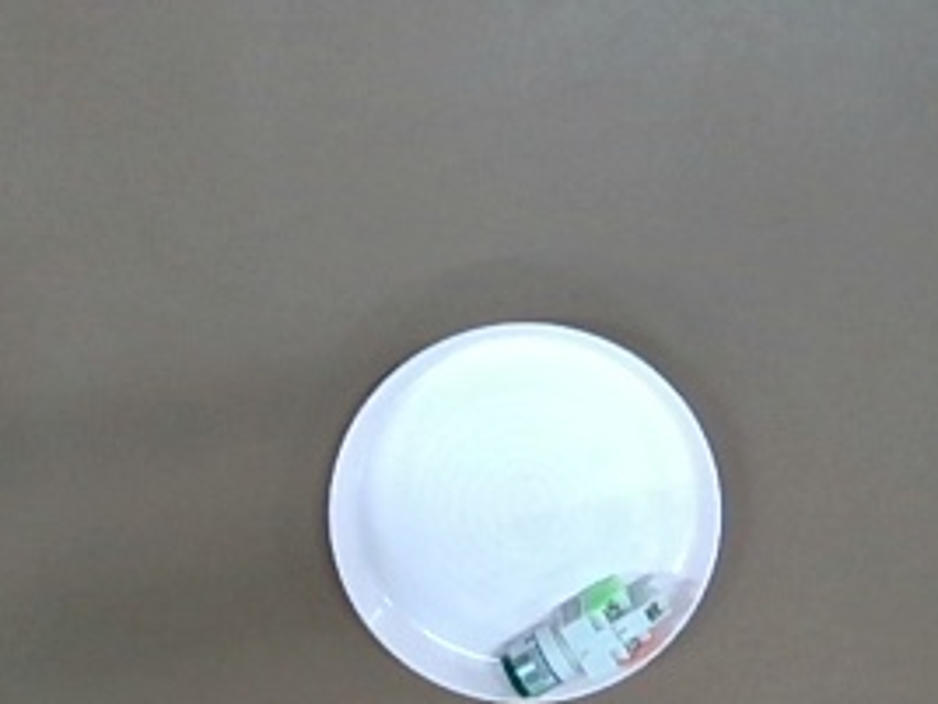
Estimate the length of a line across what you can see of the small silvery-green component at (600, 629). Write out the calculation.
True span ~ 9.0 cm
Opposite edges: (508, 675), (677, 591)
Apparent span = sqrt((677 - 508)**2 + (675 - 591)**2) = 189 px
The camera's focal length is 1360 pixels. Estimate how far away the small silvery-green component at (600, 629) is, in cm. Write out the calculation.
Depth = focal length * true span / apparent span = 1360 * 9.0 / 189 = 64.8 cm
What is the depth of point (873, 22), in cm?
61.9
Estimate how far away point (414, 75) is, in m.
0.63
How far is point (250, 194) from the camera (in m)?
0.64
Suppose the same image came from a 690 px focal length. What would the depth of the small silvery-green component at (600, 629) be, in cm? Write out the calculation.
Depth = focal length * true span / apparent span = 690 * 9.0 / 189 = 32.9 cm
